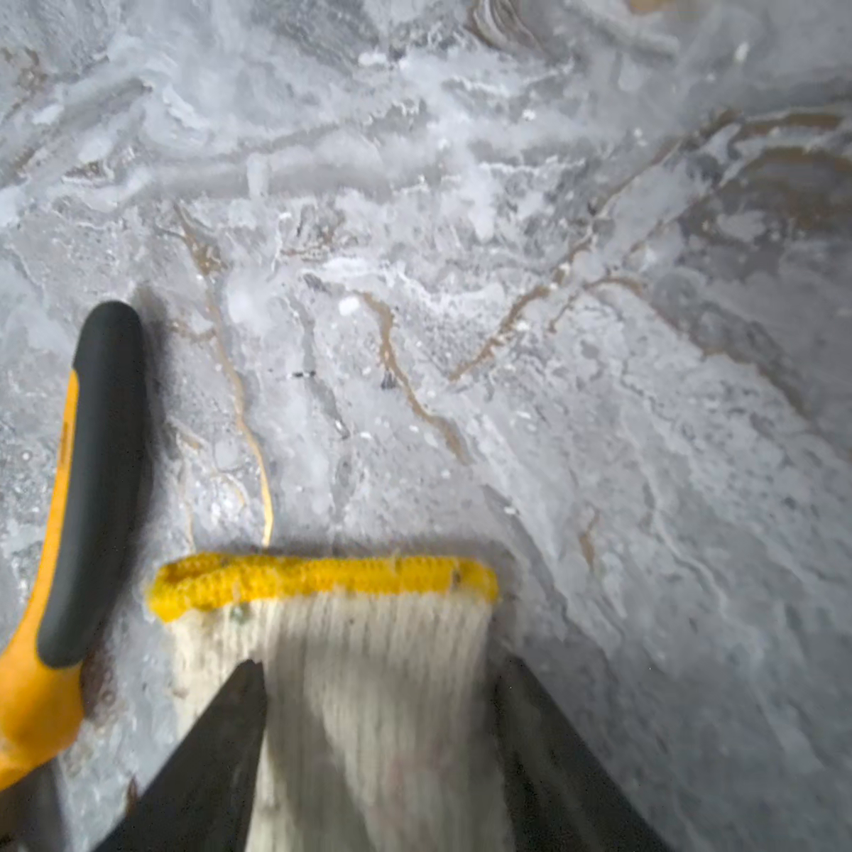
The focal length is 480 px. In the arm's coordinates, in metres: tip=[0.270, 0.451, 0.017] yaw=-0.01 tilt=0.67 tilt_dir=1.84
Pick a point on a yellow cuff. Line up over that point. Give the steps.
Yellow cuff: at (323, 575)
Going straight down, the gripper lands at: (385, 689)
Error right in the image: about -0.012 m
Error up in the image: about 0.021 m
Image right, in the arm's axes = (cos(yaw), sin(yaw)) = (cos(-0.01), sin(-0.01)) = (1.000, -0.010)
Image up, in the arm's axes = (-sin(yaw), cos(yaw)) = (0.010, 1.000)
Move = error right * image right + error up * image up = -0.012 * (1.000, -0.010) + 0.021 * (0.010, 1.000) = (-0.012, 0.021) m
Goal = tip + move = (0.270, 0.451) + (-0.012, 0.021) = (0.258, 0.472) m
Length of the move = sqrt((-0.012)^2 + 0.021^2) = 0.024 m
Lined up before the move (within 0.02 m)? 0.024 >= 0.02, so no
